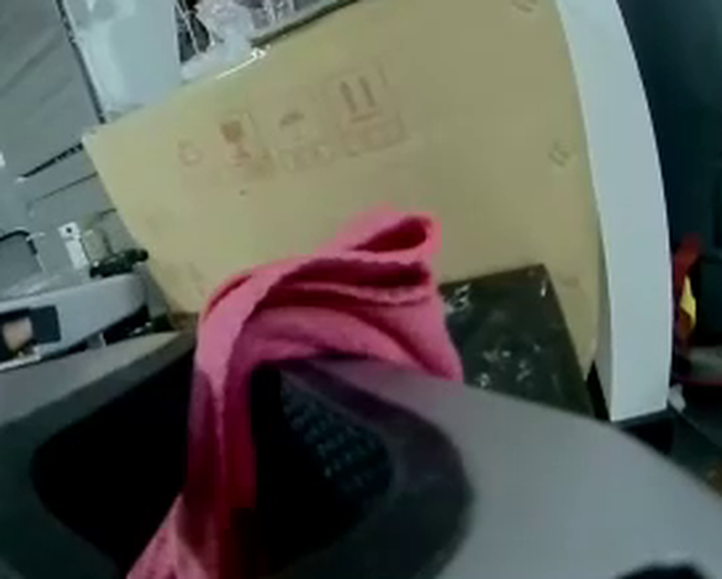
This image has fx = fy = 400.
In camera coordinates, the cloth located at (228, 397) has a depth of 10.4 cm.
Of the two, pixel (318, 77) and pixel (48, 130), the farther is pixel (48, 130).
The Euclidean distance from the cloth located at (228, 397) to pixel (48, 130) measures 99.8 cm.
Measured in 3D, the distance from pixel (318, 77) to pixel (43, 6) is 81.9 cm.
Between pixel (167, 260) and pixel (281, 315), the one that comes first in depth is pixel (281, 315).
